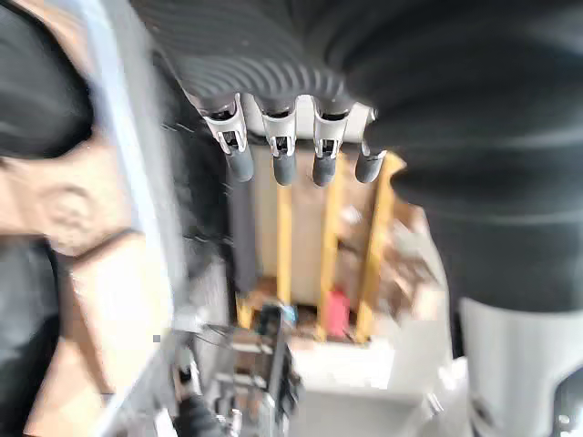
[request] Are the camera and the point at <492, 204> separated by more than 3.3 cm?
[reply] yes
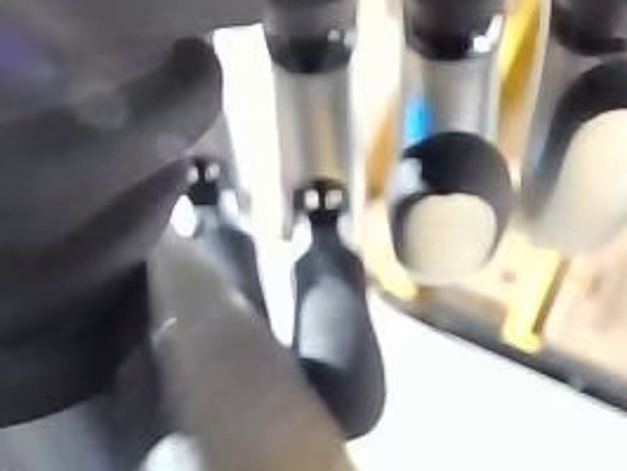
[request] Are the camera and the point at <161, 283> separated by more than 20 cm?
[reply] no
